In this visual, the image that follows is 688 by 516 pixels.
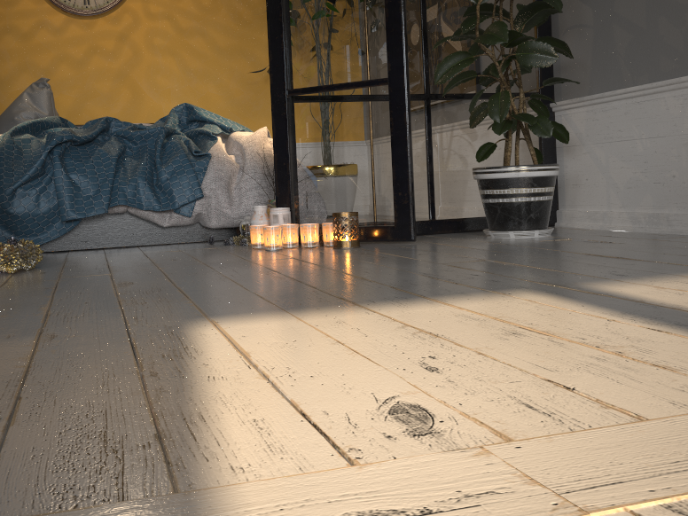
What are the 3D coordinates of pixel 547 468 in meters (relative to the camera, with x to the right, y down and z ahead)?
(0.17, 0.18, 0.69)

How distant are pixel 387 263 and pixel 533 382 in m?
1.47

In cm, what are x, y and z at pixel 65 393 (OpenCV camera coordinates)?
(-36, 17, 102)

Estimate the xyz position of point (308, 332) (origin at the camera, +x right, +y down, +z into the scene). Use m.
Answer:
(-0.06, 0.13, 1.35)

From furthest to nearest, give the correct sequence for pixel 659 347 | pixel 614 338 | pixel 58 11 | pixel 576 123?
pixel 58 11
pixel 576 123
pixel 614 338
pixel 659 347

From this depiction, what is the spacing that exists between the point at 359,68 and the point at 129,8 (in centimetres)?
317

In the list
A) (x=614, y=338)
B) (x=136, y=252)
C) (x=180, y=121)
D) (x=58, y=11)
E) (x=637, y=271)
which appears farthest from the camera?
(x=58, y=11)

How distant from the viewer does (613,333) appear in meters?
1.25

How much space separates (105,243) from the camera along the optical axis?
368 cm

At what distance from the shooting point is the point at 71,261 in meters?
3.04

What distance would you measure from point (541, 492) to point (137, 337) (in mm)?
914

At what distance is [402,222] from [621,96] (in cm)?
109

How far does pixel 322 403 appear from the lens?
3.02 feet

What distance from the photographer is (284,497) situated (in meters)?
0.65

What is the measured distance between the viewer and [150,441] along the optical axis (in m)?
0.81

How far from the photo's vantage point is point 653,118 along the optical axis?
316cm

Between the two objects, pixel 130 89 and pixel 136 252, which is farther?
pixel 130 89

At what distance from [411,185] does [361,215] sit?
26 cm

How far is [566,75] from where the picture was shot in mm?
3682

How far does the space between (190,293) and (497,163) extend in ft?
7.14

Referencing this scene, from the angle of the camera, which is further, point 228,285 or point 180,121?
point 180,121

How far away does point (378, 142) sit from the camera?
3.18 m
